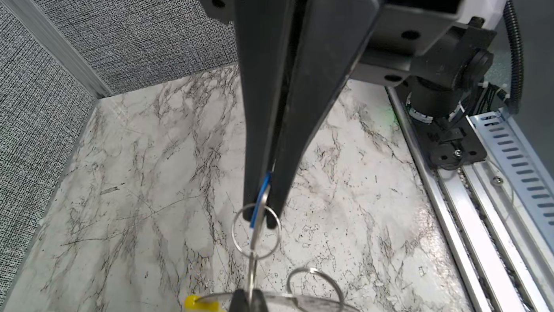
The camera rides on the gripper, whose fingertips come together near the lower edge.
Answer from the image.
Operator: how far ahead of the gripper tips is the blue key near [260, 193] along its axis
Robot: 1.9 cm
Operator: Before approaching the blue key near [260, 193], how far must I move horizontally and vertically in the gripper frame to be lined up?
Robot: right: 0.7 cm; up: 3.2 cm
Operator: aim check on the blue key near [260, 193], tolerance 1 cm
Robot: no
